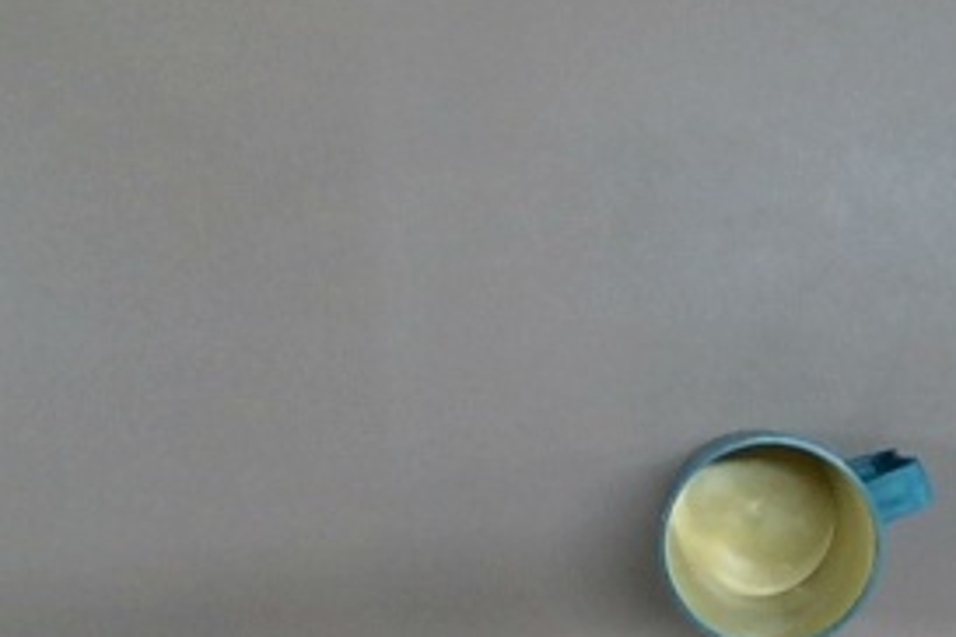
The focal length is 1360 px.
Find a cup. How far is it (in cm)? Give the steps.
Position in the image: (768, 537)
Edges: (662, 523), (876, 560)
Apparent span = sqrt((876 - 662)^2 + (560 - 523)^2) = 217 px
True span ≈ 9.4 cm
Distance = focal length * true span / apparent span = 1360 * 9.4 / 217 = 58.9 cm
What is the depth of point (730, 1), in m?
0.58
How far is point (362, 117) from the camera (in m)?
0.58
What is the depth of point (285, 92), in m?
0.58
